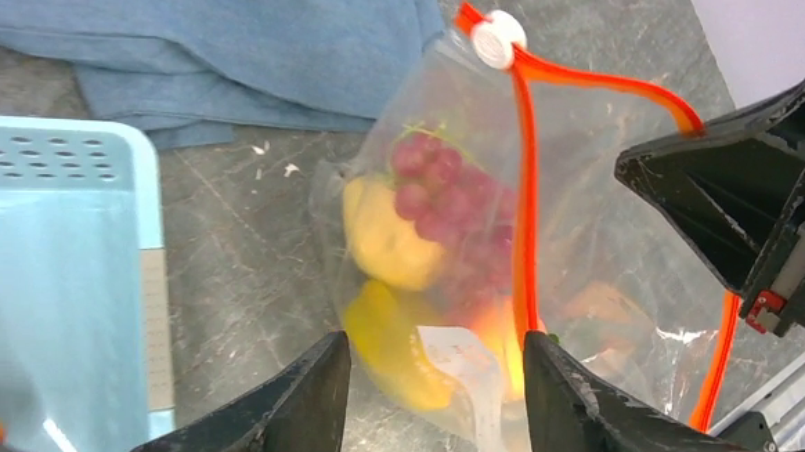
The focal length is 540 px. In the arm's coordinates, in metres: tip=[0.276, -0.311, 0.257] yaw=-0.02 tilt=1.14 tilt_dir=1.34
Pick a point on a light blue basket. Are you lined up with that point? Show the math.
Light blue basket: at (79, 288)
Where the gripper would land if it went straight down: (293, 371)
Gap right in the picture ~ -0.128 m
Gap up in the picture ~ 0.048 m
Picture right, in the arm's axes = (cos(yaw), sin(yaw)) = (cos(-0.02), sin(-0.02)) = (1.000, -0.020)
Picture up, in the arm's axes = (-sin(yaw), cos(yaw)) = (0.020, 1.000)
Move = gap right * picture right + gap up * picture up = -0.128 * (1.000, -0.020) + 0.048 * (0.020, 1.000) = (-0.127, 0.051) m
New position = tip + move = (0.276, -0.311) + (-0.127, 0.051) = (0.149, -0.260) m
Length of the move = sqrt((-0.127)**2 + 0.051**2) = 0.137 m
Lined up (within 0.02 m)? 0.137 >= 0.02, so no
